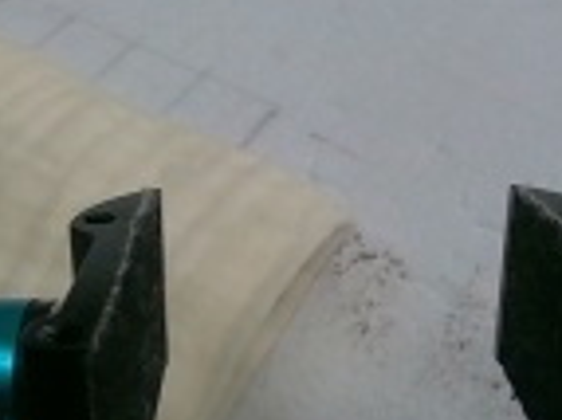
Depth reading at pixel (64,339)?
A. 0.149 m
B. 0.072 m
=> B.
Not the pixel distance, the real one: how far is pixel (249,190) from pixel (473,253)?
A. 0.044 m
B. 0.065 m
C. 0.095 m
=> A.
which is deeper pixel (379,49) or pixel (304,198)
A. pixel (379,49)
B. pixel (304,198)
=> A.
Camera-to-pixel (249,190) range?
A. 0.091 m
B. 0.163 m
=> B.
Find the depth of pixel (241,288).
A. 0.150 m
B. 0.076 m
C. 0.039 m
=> A.
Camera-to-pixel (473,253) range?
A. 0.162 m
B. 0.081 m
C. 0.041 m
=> A.
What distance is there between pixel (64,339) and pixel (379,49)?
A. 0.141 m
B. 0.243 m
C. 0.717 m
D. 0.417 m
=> A.
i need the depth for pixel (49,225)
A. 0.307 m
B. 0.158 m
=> B.
